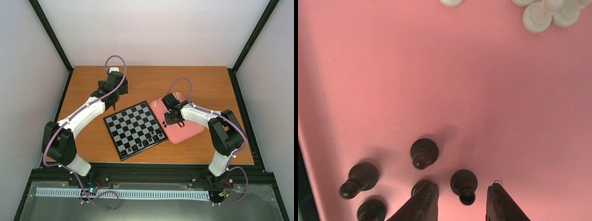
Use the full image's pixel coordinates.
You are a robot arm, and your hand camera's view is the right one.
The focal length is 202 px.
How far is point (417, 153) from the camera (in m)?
0.096
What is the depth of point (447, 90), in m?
0.113
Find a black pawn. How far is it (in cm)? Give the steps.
Pixel: (465, 185)
Edges: (451, 187), (476, 187)
Apparent size = 476 - 451 = 25 px
True size ≈ 1.4 cm
Distance from the camera = focal length × true size / apparent size = 202 × 1.4 / 25 = 11.3 cm
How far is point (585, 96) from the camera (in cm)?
12.0
